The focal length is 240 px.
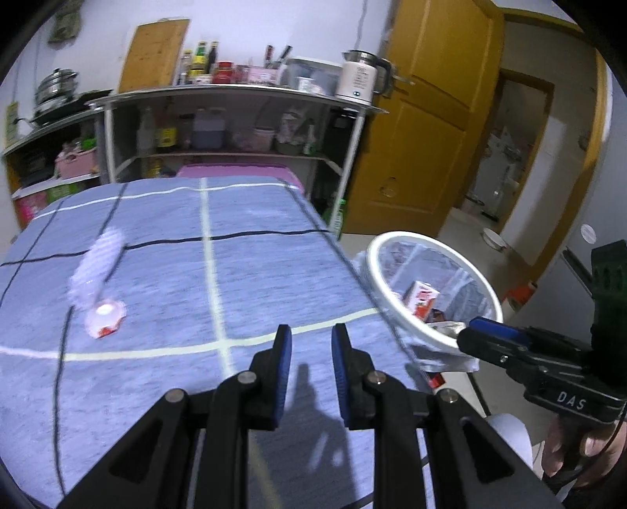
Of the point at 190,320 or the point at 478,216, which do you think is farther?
the point at 478,216

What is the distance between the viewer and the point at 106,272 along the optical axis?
0.188 m

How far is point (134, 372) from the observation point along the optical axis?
0.458ft

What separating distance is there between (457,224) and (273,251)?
91.83 inches

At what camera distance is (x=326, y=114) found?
1130 mm

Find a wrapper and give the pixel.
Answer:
(104, 319)

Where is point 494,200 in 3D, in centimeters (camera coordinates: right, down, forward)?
(274.4, -101.5, 270.8)

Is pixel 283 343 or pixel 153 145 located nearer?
pixel 283 343

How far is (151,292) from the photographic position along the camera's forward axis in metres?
0.202

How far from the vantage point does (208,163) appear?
1.035 metres

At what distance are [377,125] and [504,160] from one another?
2.883 meters

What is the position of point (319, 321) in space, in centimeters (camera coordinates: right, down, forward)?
(0.8, 4.9, 22.1)

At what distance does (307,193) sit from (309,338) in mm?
1365

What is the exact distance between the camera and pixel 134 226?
271 millimetres

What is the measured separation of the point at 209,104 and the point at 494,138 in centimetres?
316.9

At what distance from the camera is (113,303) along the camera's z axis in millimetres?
178

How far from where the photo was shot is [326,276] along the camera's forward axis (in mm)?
271

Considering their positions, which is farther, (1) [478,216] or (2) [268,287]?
(1) [478,216]
